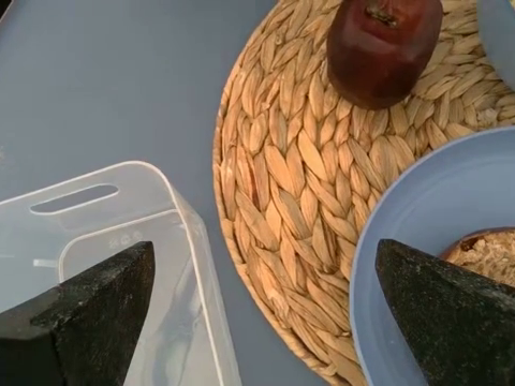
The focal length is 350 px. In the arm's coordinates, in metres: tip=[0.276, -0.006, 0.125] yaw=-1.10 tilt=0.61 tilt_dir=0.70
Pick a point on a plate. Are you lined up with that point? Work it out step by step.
Plate: pixel (474, 216)
Where the gripper would land if it went straight down: (286, 269)
Error right in the image ≈ 0.111 m
Error up in the image ≈ 0.029 m
Image right, in the arm's axes = (cos(yaw), sin(yaw)) = (cos(-1.10), sin(-1.10)) = (0.454, -0.891)
Image up, in the arm's axes = (-sin(yaw), cos(yaw)) = (0.891, 0.454)
Move = error right · image right + error up · image up = 0.111 · (0.454, -0.891) + 0.029 · (0.891, 0.454) = (0.076, -0.086) m
Goal = tip + move = (0.276, -0.006) + (0.076, -0.086) = (0.352, -0.092) m
Distance to move = √(0.076² + (-0.086)²) = 0.115 m
Lined up (within 0.02 m)? 0.115 ≥ 0.02, so no
